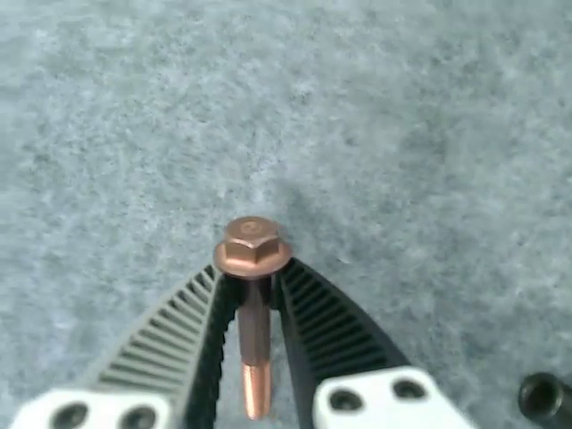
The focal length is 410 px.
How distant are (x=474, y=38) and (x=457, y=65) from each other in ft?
0.05

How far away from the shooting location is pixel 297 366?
8.9cm

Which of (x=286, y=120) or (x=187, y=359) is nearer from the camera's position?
(x=187, y=359)

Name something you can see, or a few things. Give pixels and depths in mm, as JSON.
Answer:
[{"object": "copper bolt", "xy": [252, 259], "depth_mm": 111}]

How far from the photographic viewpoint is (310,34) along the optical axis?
7.25 inches

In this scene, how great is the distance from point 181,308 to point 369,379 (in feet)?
0.16

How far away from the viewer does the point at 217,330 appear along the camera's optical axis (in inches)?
4.00

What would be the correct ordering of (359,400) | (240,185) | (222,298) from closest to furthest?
(359,400) < (222,298) < (240,185)

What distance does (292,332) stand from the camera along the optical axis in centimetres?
9.6

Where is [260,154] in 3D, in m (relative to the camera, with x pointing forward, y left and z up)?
(0.181, 0.008, 0.027)

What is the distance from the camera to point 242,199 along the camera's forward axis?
18.0 cm

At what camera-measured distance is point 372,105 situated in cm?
18.3

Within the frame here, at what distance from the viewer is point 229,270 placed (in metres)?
0.11

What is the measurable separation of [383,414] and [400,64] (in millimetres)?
158

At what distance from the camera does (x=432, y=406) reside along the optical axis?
72 mm

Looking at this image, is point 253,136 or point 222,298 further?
point 253,136

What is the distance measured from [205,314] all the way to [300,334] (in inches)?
0.93

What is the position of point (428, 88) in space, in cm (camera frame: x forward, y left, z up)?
(18.5, -6.9, 5.7)
